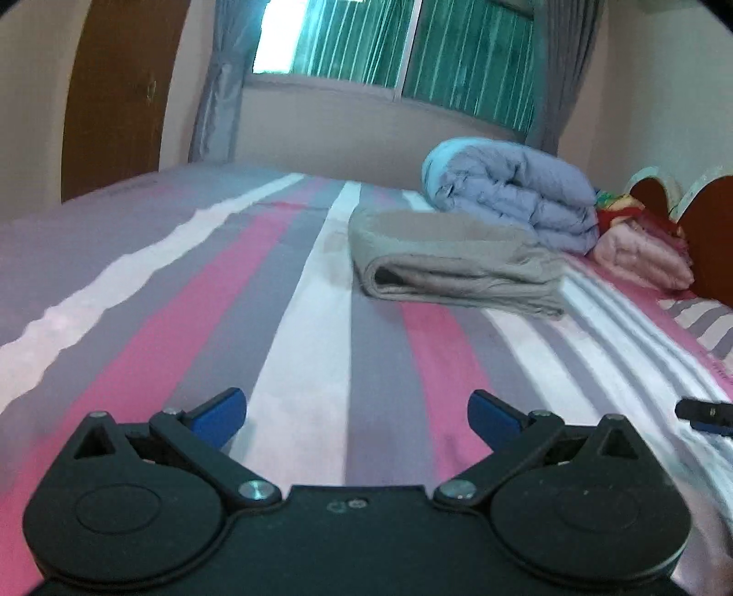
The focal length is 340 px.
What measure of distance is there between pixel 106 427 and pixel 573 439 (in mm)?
132

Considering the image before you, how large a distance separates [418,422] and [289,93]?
1642mm

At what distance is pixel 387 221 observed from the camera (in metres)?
0.423

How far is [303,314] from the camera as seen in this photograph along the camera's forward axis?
10.15 inches

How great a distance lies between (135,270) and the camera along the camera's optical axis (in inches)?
10.65

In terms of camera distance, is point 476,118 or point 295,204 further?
point 476,118

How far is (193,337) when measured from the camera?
205 mm

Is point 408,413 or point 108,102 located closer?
point 408,413

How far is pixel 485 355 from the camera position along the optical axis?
25.5 centimetres

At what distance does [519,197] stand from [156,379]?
0.904 meters

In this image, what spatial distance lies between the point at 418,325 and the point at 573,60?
1959 millimetres

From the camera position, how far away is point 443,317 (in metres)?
0.301

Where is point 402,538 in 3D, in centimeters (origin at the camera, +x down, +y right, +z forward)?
(3.8, 0.7, 4.8)

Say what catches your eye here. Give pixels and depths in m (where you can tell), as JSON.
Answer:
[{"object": "striped bedsheet", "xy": [284, 339], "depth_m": 0.223}, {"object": "wooden door", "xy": [115, 92], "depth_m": 1.173}, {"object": "grey-beige pants", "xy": [451, 262], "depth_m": 0.327}, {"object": "wooden headboard", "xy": [710, 229]}, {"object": "folded blue-grey duvet", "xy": [513, 193], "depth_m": 0.796}]

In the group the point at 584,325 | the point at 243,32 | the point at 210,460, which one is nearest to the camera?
the point at 210,460

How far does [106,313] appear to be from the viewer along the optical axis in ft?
0.661

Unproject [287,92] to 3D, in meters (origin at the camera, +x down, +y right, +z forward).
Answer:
(-1.052, -0.341, 1.337)

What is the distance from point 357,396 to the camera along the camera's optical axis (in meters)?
0.184
